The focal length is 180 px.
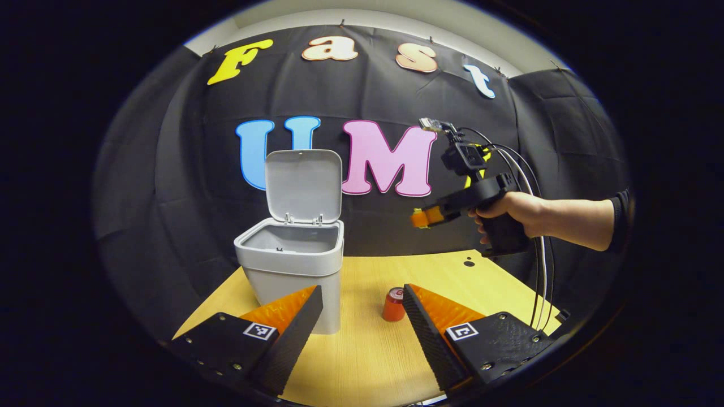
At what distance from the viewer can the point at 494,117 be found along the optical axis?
1.916 ft

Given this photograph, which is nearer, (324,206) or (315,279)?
(315,279)

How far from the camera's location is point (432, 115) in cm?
59.0

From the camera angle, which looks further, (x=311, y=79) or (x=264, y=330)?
(x=311, y=79)

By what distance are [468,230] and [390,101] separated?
2.455ft

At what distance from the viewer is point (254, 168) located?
58.6 cm

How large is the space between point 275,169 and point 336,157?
0.501 feet

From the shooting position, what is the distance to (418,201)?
702mm

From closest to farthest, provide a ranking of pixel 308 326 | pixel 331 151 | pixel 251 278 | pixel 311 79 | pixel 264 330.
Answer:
pixel 264 330 → pixel 308 326 → pixel 251 278 → pixel 331 151 → pixel 311 79

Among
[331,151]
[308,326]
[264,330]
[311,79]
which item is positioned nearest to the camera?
[264,330]

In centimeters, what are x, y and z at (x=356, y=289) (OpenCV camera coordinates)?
(-2.1, 31.5, 57.3)

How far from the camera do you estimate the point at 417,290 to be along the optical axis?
12.7 cm

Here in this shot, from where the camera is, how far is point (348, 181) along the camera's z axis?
65.5cm

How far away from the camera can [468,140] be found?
2.057 ft

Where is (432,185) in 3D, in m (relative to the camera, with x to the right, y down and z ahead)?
(0.282, -0.111, 0.681)

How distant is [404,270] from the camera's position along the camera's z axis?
69.3 centimetres

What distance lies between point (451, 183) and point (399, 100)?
0.43m

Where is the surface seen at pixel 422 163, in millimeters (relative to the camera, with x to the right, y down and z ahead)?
(228, -202, 647)

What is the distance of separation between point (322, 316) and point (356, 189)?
49.5 centimetres

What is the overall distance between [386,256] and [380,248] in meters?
0.06

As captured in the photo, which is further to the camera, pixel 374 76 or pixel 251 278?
pixel 374 76

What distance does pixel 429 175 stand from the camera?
668 mm
